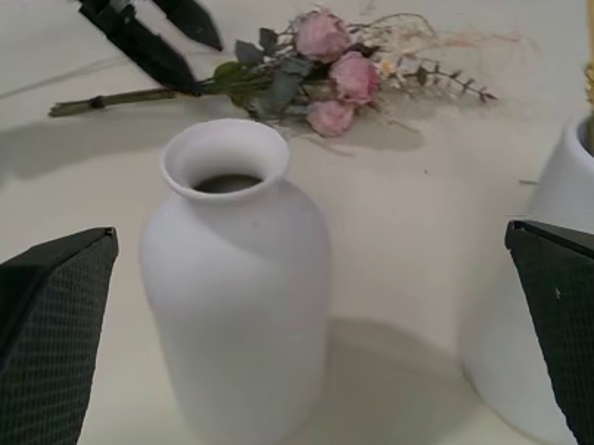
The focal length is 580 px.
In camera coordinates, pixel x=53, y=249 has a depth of 8.2 cm.
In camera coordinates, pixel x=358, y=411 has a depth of 28.1 cm.
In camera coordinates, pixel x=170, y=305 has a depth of 21.5 cm.
